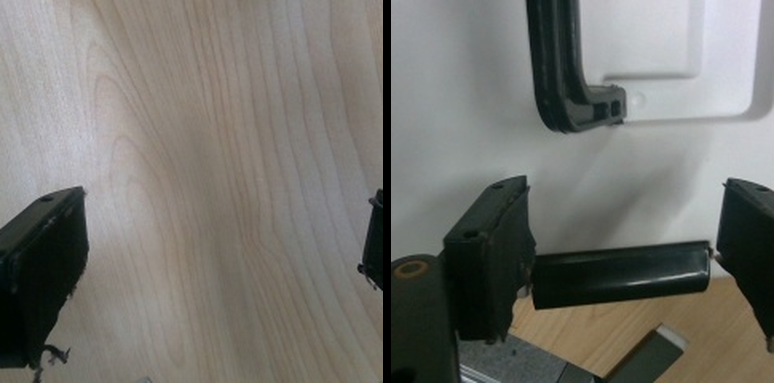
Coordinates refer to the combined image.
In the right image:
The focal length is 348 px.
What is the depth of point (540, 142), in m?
0.116
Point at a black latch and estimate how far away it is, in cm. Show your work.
Pixel: (620, 276)
Opposite edges: (619, 247), (623, 300)
Apparent size = √((623 - 619)² + (300 - 247)²) = 53 px
True size ≈ 2.0 cm
Depth = focal length × true size / apparent size = 348 × 2.0 / 53 = 13.1 cm
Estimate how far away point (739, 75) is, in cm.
12.1
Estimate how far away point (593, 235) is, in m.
0.126
